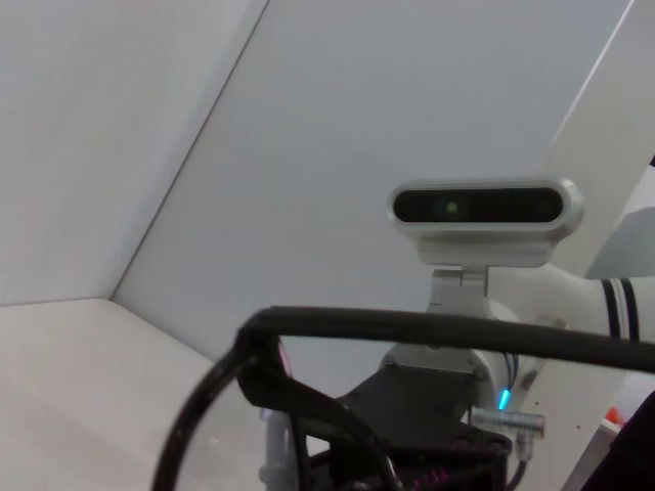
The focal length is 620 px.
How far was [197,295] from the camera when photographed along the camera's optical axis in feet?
2.62

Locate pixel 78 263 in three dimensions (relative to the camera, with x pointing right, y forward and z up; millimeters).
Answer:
(-271, 703, -17)

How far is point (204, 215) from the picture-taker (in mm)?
800

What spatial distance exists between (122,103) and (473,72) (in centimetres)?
40.6

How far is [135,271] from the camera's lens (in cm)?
81.2

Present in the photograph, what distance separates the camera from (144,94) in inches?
25.81

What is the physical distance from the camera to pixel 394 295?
75.5cm

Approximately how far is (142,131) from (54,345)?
245 millimetres

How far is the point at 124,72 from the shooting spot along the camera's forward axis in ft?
1.98

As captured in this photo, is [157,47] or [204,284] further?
[204,284]

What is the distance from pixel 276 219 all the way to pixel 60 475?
43.2 centimetres

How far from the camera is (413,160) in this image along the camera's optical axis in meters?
0.76

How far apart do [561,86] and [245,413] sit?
20.54 inches

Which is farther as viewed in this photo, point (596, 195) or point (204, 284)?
point (596, 195)

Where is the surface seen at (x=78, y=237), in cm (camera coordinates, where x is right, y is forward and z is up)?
(-26.1, 67.7, 1.1)

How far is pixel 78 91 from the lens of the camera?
55.7 cm

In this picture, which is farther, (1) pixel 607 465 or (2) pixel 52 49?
(1) pixel 607 465
